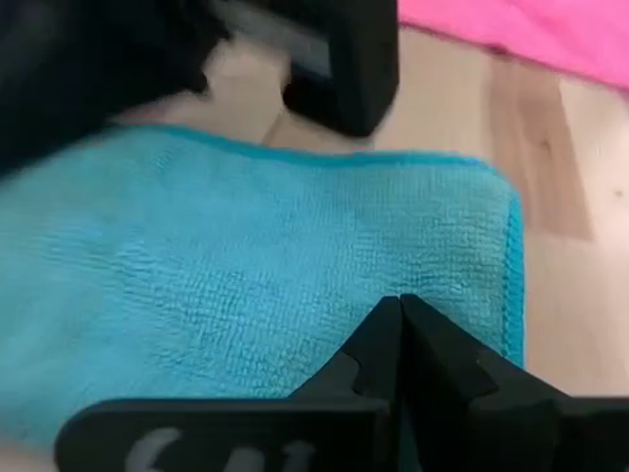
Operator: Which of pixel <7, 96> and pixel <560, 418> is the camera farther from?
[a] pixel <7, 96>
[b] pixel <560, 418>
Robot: a
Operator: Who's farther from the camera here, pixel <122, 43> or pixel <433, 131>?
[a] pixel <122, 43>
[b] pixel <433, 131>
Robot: b
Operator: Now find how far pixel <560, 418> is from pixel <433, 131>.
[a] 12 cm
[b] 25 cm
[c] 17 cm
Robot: c
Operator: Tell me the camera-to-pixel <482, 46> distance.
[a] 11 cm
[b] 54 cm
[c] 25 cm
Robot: c
